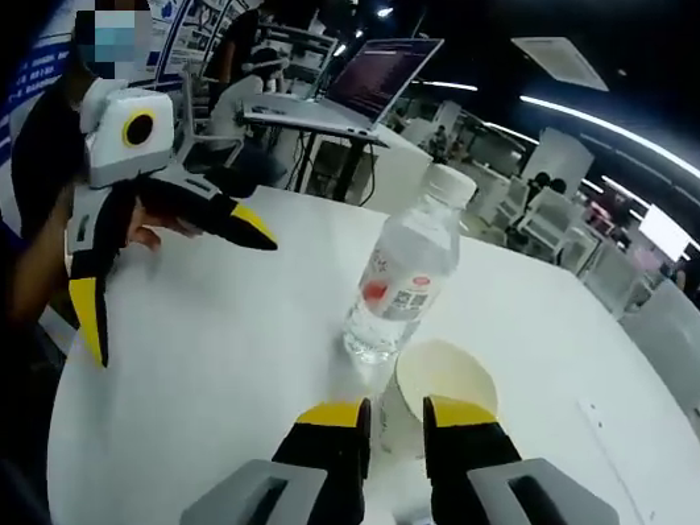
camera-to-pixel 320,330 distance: 26 cm
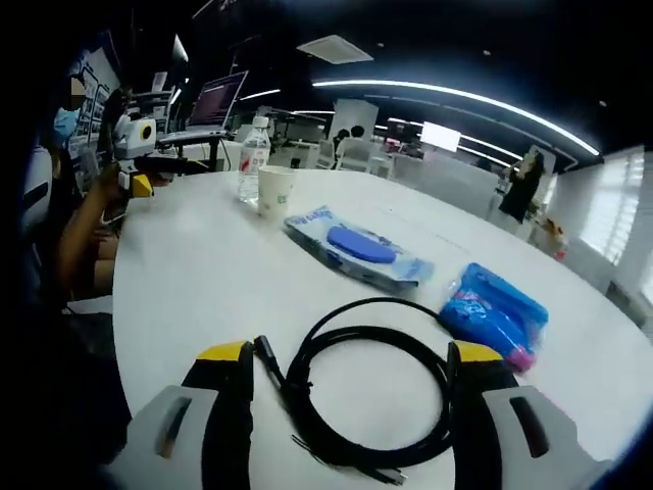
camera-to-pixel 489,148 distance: 403 cm
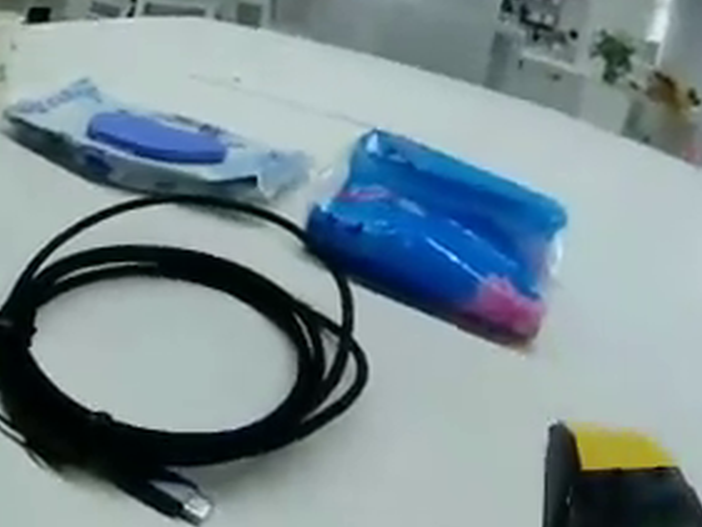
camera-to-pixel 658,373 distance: 26 cm
